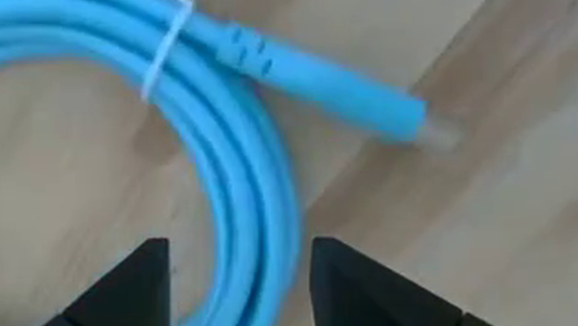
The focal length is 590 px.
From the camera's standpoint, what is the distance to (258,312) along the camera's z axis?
0.149 meters

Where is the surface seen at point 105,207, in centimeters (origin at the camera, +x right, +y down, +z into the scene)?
(-5.1, 1.2, 15.9)

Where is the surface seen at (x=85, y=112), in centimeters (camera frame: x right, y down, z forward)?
(-5.4, -1.3, 15.2)

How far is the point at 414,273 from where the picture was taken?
160 mm

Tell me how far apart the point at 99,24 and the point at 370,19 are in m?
0.064

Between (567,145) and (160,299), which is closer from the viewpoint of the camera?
(160,299)

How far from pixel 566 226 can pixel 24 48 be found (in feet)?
0.456

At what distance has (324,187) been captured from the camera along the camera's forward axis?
0.155 meters

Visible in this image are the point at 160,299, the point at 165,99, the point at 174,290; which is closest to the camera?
the point at 160,299

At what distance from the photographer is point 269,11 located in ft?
0.473

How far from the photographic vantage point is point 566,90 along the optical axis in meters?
0.146

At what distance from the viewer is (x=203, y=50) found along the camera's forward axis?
0.140 metres

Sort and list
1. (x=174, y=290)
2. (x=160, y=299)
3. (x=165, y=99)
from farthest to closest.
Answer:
(x=174, y=290) → (x=165, y=99) → (x=160, y=299)

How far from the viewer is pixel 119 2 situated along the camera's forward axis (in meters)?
0.132

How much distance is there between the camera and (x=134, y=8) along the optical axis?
132mm

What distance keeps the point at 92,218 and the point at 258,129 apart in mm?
56

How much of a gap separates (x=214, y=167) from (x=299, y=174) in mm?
22

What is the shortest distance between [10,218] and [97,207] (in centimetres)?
2.8

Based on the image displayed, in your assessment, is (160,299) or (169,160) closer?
(160,299)

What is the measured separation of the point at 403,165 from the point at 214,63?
53 mm

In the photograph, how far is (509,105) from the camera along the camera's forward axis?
148 mm

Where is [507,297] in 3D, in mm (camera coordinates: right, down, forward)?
(54, 34, 161)

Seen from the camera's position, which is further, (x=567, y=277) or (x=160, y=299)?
(x=567, y=277)
